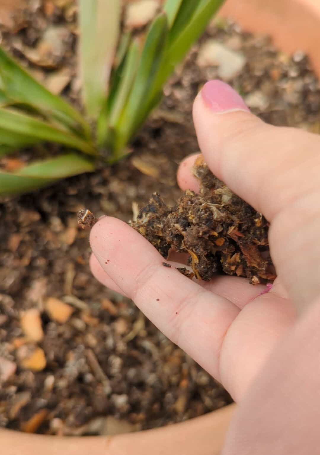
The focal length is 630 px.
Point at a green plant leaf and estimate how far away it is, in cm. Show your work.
Position in the image: (143, 81)
Edges: (116, 158), (165, 14)
Apparent span = sqrt((165 - 116)**2 + (158 - 14)**2) = 152 px
Actual span ~ 7.7 cm
Distance from the camera = focal length * actual span / apparent span = 630 * 7.7 / 152 = 31.9 cm
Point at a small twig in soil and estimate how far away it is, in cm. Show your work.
Position in the image: (96, 367)
Edges: (86, 349), (109, 385)
Apparent span = sqrt((109 - 86)**2 + (385 - 349)**2) = 43 px
Actual span ~ 2.2 cm
Distance from the camera = focal length * actual span / apparent span = 630 * 2.2 / 43 = 32.2 cm
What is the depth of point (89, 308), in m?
0.332
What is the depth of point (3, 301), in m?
0.327
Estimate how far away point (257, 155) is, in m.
0.250
